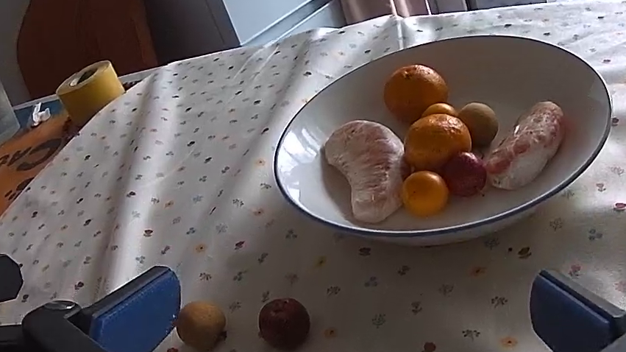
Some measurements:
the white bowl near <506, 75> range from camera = 37 cm.
